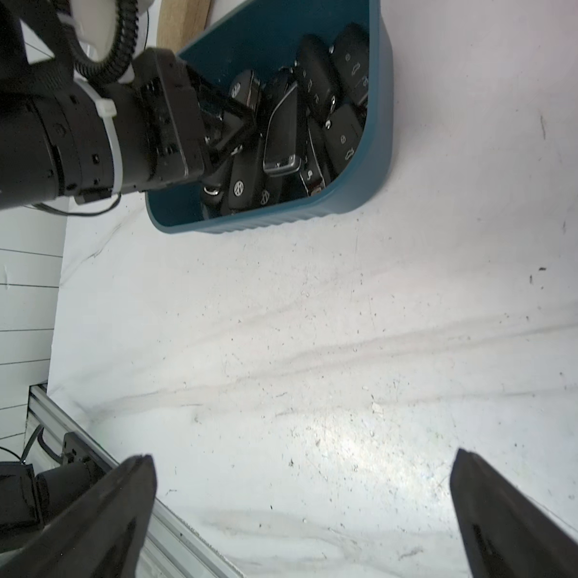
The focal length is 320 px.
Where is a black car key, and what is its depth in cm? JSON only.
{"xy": [317, 77], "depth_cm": 26.2}
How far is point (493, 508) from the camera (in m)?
0.08
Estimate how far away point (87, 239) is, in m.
0.55
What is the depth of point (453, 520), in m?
0.21
